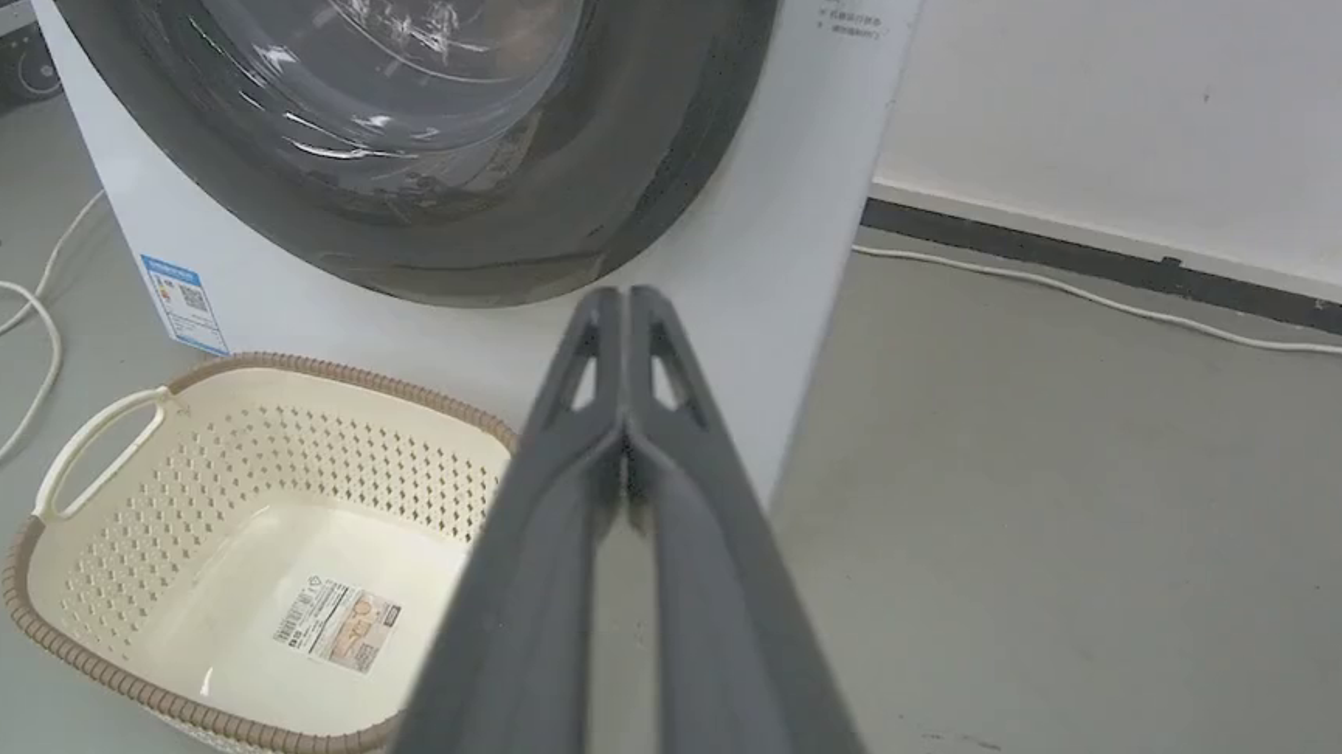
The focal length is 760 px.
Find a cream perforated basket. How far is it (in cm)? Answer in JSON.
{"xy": [233, 581], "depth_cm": 58.9}
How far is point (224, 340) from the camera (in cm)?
71.8
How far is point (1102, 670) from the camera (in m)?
0.564
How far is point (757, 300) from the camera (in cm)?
46.5
